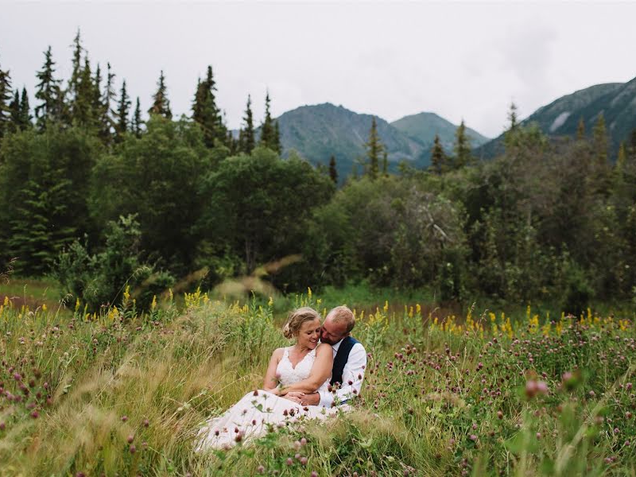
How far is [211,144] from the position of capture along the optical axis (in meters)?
33.1

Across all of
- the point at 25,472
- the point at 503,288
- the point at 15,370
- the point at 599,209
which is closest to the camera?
the point at 25,472

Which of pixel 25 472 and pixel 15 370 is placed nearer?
pixel 25 472

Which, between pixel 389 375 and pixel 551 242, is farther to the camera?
pixel 551 242

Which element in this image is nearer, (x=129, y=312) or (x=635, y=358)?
(x=635, y=358)

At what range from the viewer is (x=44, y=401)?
2.78 meters

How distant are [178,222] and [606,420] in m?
18.8

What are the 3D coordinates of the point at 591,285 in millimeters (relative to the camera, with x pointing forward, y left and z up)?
(13213, -7767, -1319)

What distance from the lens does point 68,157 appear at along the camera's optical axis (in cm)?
2424

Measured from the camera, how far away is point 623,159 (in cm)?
3951

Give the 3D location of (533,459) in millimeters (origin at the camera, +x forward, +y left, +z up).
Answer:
(2342, -1085, -1110)

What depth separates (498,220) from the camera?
45.3 feet

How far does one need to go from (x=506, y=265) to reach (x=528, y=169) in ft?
12.9

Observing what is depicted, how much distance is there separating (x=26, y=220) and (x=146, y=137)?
7827 mm

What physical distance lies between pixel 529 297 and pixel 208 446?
36.6 ft

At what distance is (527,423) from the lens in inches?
49.4

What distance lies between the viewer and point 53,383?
3.29 meters

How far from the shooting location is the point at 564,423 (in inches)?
39.7

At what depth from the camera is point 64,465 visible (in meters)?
2.05

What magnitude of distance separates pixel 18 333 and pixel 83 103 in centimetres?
3494

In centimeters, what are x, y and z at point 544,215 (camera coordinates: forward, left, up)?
(1490, -724, 75)

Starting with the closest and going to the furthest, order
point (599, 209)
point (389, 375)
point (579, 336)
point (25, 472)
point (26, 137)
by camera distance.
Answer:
point (25, 472), point (389, 375), point (579, 336), point (599, 209), point (26, 137)

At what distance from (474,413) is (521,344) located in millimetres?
2303
